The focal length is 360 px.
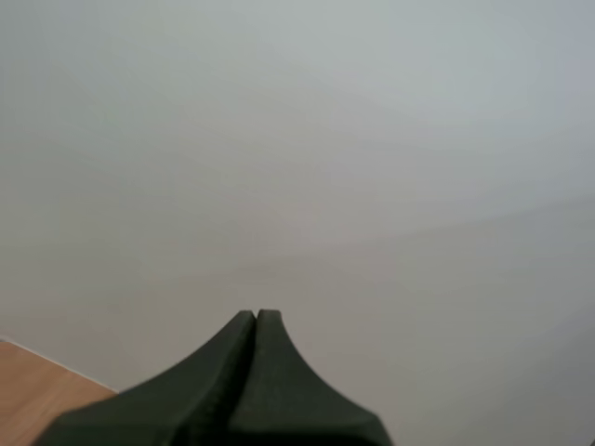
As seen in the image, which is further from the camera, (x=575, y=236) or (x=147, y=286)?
(x=147, y=286)

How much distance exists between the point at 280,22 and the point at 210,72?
97mm

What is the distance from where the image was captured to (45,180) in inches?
18.99

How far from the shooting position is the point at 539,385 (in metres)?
0.434

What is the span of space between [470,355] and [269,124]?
14.60 inches

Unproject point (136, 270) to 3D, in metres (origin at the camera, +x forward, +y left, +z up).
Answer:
(0.485, 0.221, -0.061)

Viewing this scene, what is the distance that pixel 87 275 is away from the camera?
0.499 m

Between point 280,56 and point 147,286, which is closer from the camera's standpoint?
point 280,56

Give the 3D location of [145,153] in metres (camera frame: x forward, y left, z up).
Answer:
(0.453, 0.195, 0.091)

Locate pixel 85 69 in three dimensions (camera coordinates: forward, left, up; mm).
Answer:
(441, 264, 193)

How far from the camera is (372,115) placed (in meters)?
0.405

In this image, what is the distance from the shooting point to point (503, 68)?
1.240 feet

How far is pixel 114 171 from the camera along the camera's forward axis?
0.464 metres

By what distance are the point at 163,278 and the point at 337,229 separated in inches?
9.47

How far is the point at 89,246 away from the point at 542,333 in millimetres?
586

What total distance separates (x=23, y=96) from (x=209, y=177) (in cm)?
26.9

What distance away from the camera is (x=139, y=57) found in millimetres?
428

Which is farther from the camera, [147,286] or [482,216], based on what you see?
[147,286]

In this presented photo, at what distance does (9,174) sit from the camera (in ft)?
1.607

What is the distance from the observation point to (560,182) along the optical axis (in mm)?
393

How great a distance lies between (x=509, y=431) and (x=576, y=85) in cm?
41.4
